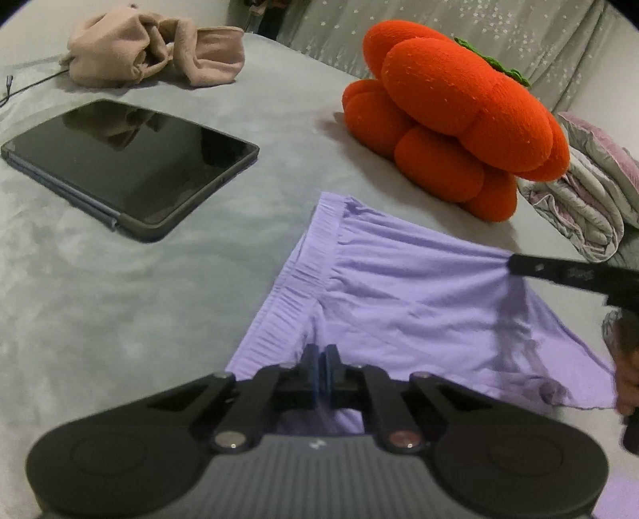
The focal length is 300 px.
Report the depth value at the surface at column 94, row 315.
4.8 inches
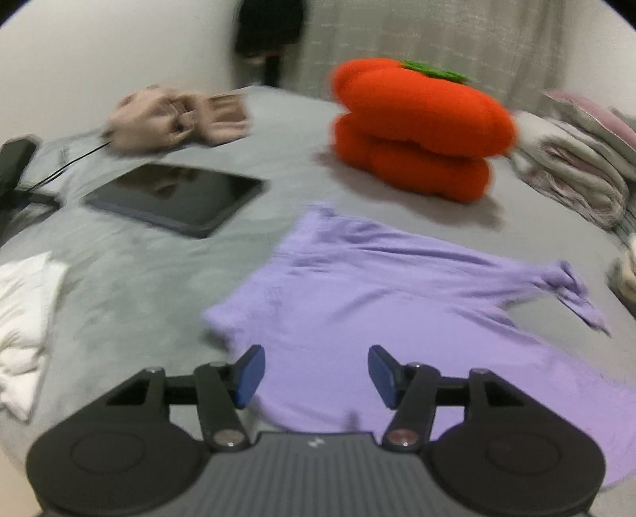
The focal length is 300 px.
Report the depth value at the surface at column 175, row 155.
20.1 inches
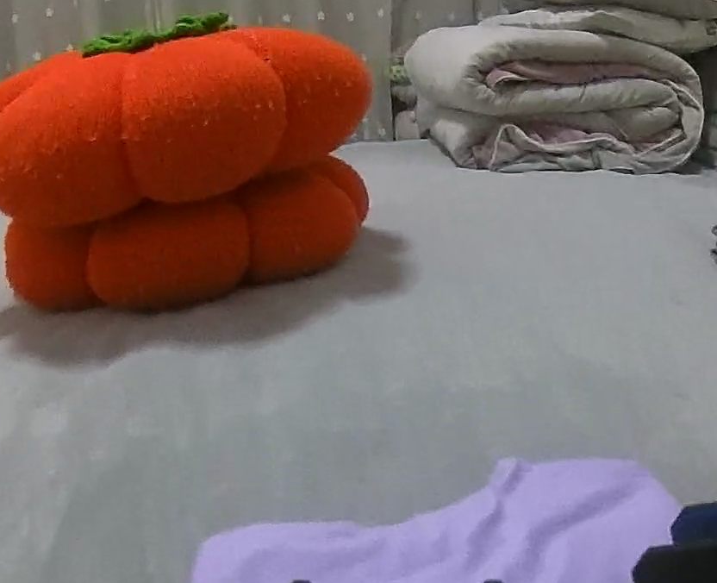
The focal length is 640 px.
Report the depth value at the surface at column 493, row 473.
10.7 inches
